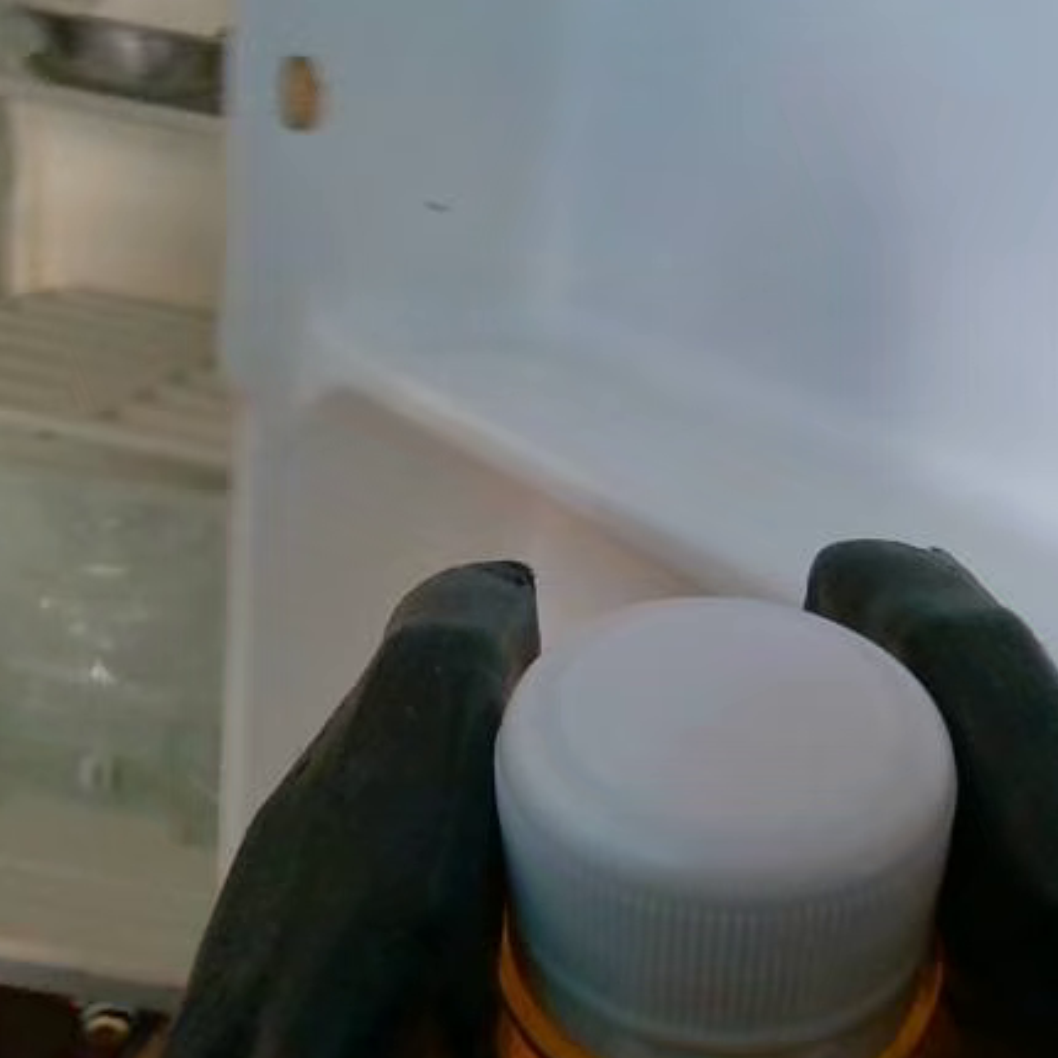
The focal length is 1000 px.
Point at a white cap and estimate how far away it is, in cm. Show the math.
Pixel: (727, 773)
Opposite edges: (508, 848), (946, 848)
Size in pixels = 946 - 508 = 438 px
True size ≈ 2.6 cm
Distance = focal length × true size / size in pixels = 1000 × 2.6 / 438 = 5.9 cm
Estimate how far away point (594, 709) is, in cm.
6.5
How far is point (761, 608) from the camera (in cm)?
7.4
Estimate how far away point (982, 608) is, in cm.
7.5
